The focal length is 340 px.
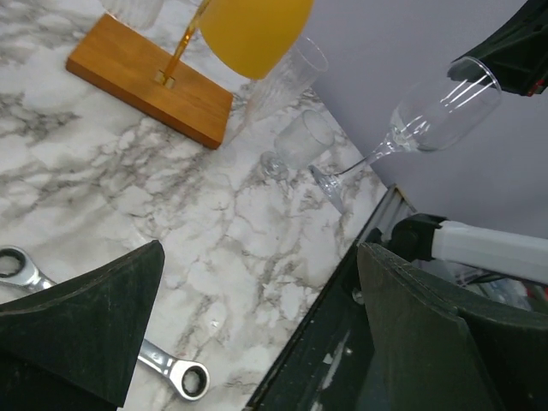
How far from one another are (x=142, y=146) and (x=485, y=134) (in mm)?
683

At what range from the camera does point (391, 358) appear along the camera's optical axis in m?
0.107

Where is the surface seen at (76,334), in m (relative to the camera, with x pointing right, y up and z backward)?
(-0.050, -0.031, -0.084)

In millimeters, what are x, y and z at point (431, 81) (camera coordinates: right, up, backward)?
(167, 137, -356)

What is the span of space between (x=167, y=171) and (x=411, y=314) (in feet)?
1.303

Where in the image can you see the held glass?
(437, 111)

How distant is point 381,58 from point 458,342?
30.94 inches

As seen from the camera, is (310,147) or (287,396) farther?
(310,147)

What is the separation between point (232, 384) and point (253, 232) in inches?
7.82

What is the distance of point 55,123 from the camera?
370mm

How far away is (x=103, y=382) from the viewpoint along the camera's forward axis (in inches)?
3.80

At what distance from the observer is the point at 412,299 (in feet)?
0.296

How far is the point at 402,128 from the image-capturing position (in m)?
0.365

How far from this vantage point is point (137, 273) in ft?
0.398

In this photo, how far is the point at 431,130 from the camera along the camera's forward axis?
0.354 metres

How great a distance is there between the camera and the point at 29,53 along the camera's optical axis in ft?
1.270

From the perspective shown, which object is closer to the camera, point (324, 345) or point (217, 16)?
point (217, 16)

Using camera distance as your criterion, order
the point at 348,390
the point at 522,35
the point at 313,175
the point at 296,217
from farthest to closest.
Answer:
1. the point at 313,175
2. the point at 296,217
3. the point at 348,390
4. the point at 522,35
